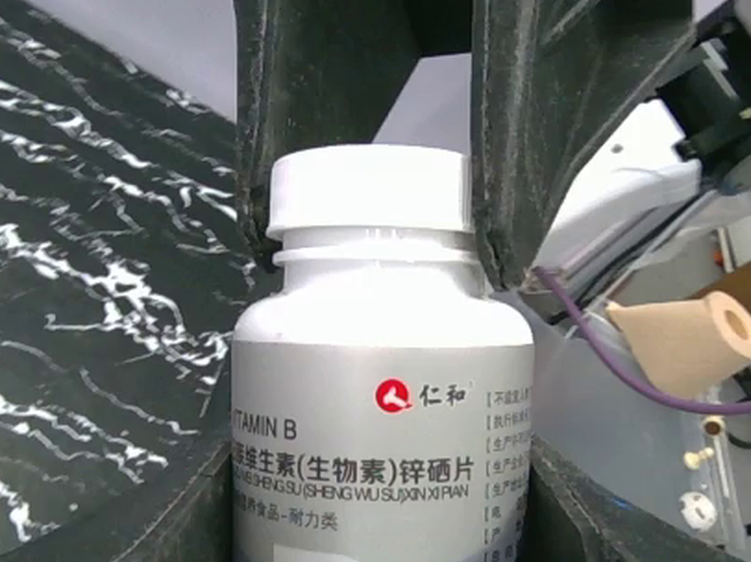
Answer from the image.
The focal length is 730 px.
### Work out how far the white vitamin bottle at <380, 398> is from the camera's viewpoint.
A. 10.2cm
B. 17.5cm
A.

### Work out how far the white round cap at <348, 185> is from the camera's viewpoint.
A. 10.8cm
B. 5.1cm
A.

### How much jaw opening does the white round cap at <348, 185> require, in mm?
12mm

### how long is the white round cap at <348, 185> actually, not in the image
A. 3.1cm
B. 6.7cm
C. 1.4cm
A.

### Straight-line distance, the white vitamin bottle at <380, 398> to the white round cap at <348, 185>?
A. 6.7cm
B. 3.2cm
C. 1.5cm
B.

